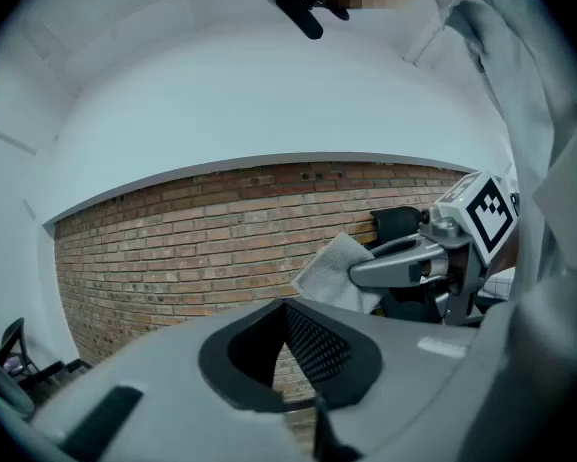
Prompt: Camera distance of the point at [180, 177]? Don't use digits.
Response: fifty-nine centimetres

Prompt: Please tell me the depth of the point at [353, 147] as seen from the camera. Don't use digits.
Response: sixty centimetres

Prompt: Distance from camera: which is greater, the point at [408, 261] or the point at [152, 208]?
Response: the point at [152, 208]

Prompt: Let me know the depth of the point at [324, 219]. Don't use digits.
Response: seventy-one centimetres

Prompt: Along the viewing direction, how far away is the point at [253, 190]? Don't use digits.
Response: sixty-nine centimetres

Prompt: What's the depth to the point at [179, 317]? Don't use digits.
Response: sixty centimetres

Prompt: Between the point at [353, 147] and the point at [408, 261], how far is it? Don't use digits.
Response: sixty-four centimetres

